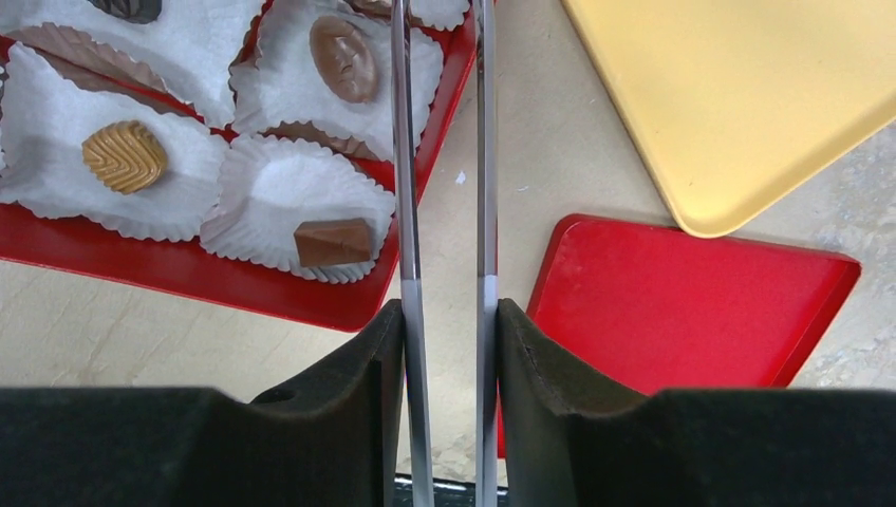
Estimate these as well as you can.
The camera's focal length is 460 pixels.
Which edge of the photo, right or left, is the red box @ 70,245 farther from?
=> right
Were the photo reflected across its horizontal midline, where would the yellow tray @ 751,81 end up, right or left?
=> right
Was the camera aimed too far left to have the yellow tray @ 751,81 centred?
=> yes
